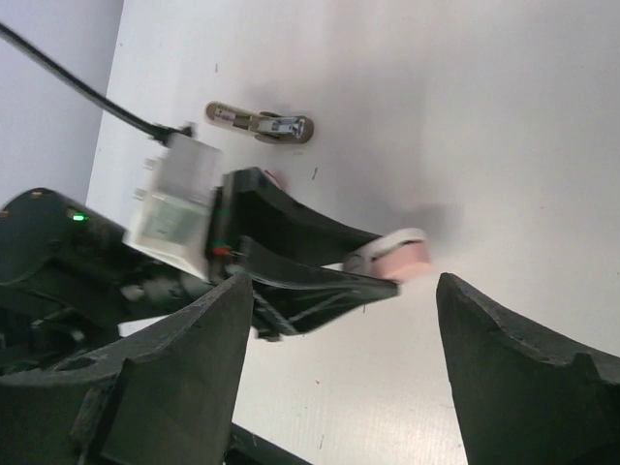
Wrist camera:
The scene depth at the spot at pixel (400, 200) is 33.7 cm.
The scene depth at the tiny dark grey metal stapler at (260, 124) is 43.8 cm.
The scene depth at the spot at pixel (550, 64) is 27.0 cm.
The scene depth at the spot at pixel (321, 292) is 27.6 cm.
The scene depth at the spot at pixel (180, 80) is 61.5 cm.
The scene depth at the spot at pixel (339, 194) is 38.2 cm.
